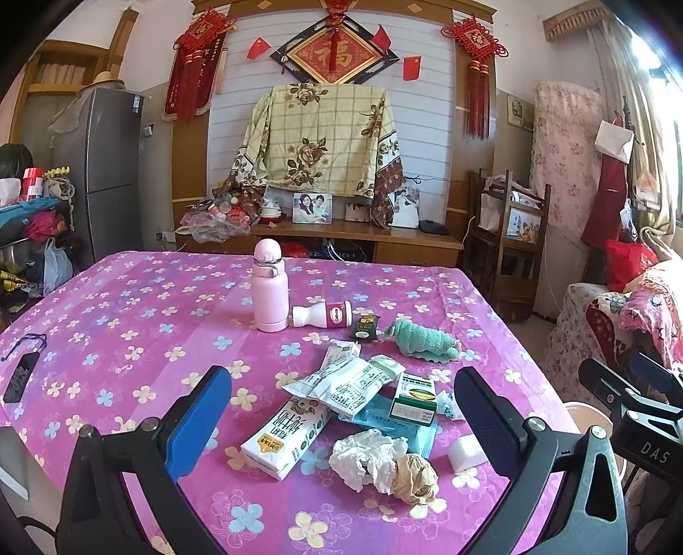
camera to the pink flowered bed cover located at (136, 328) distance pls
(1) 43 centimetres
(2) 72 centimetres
(1)
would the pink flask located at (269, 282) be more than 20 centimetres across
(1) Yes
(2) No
(2)
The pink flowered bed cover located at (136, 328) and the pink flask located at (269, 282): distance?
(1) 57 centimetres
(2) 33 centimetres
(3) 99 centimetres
(2)
